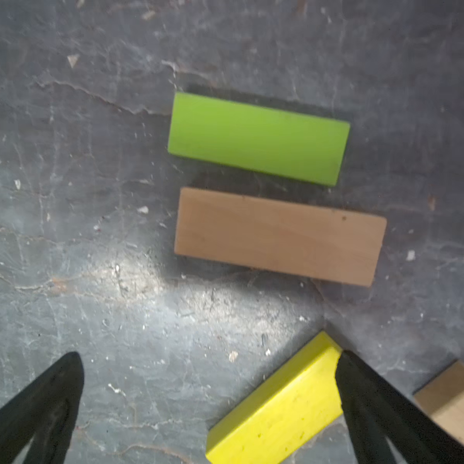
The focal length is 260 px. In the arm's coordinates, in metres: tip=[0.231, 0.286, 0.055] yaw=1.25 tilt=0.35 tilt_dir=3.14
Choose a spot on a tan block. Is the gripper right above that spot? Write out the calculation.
Tan block: pixel (280, 237)
Spot straight below the gripper: (222, 310)
Offset right in the picture ≈ 0.027 m
Offset up in the picture ≈ 0.042 m
Picture right, in the arm's axes = (cos(yaw), sin(yaw)) = (cos(1.25), sin(1.25)) = (0.315, 0.949)
Picture up, in the arm's axes = (-sin(yaw), cos(yaw)) = (-0.949, 0.315)
Move = offset right × picture right + offset up × picture up = 0.027 × (0.315, 0.949) + 0.042 × (-0.949, 0.315) = (-0.031, 0.039) m
New position = tip + move = (0.231, 0.286) + (-0.031, 0.039) = (0.200, 0.325) m
Distance to move = √((-0.031)² + 0.039²) = 0.050 m
Lined up (within 0.02 m)? 0.050 ≥ 0.02, so no
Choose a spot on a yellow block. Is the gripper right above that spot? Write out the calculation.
Yellow block: pixel (275, 405)
Spot straight below the gripper: (222, 310)
Offset right in the picture ≈ 0.029 m
Offset up in the picture ≈ -0.040 m
Picture right, in the arm's axes = (cos(yaw), sin(yaw)) = (cos(1.25), sin(1.25)) = (0.315, 0.949)
Picture up, in the arm's axes = (-sin(yaw), cos(yaw)) = (-0.949, 0.315)
Move = offset right × picture right + offset up × picture up = 0.029 × (0.315, 0.949) + (-0.040) × (-0.949, 0.315) = (0.047, 0.015) m
New position = tip + move = (0.231, 0.286) + (0.047, 0.015) = (0.278, 0.301) m
Distance to move = √(0.047² + 0.015²) = 0.049 m
Lined up (within 0.02 m)? 0.049 ≥ 0.02, so no
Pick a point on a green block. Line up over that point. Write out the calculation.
Green block: pixel (257, 138)
Spot straight below the gripper: (222, 310)
Offset right in the picture ≈ 0.016 m
Offset up in the picture ≈ 0.083 m
Picture right, in the arm's axes = (cos(yaw), sin(yaw)) = (cos(1.25), sin(1.25)) = (0.315, 0.949)
Picture up, in the arm's axes = (-sin(yaw), cos(yaw)) = (-0.949, 0.315)
Move = offset right × picture right + offset up × picture up = 0.016 × (0.315, 0.949) + 0.083 × (-0.949, 0.315) = (-0.074, 0.041) m
New position = tip + move = (0.231, 0.286) + (-0.074, 0.041) = (0.157, 0.327) m
Distance to move = √((-0.074)² + 0.041²) = 0.085 m
Lined up before the move (within 0.02 m)? 0.085 ≥ 0.02, so no
